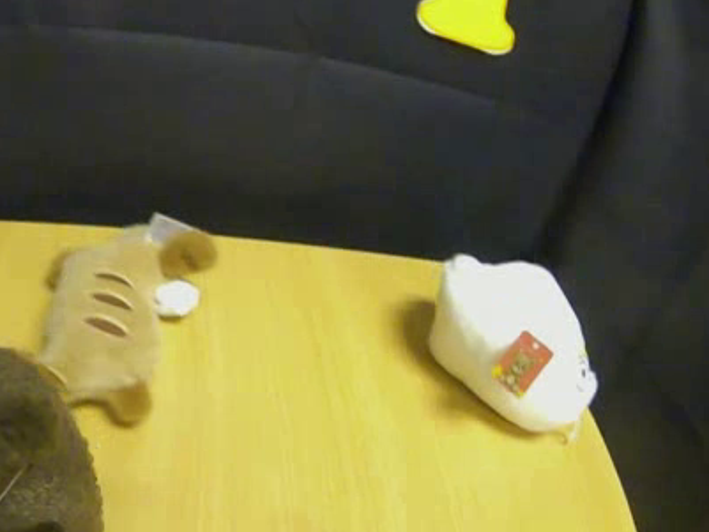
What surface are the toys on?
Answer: They are on a light, yellowish wooden table.
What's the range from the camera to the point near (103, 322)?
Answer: 417 mm
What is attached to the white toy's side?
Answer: A red tag with a small picture on it is on the white toy's side.
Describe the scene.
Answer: A tan plush toy with brown stripes lies at the left and a white plush toy with a tag lies at the right. Part of a dark brown fuzzy object shows at the lower left corner. Behind them is dark fabric, with a bright yellow object near the top edge.
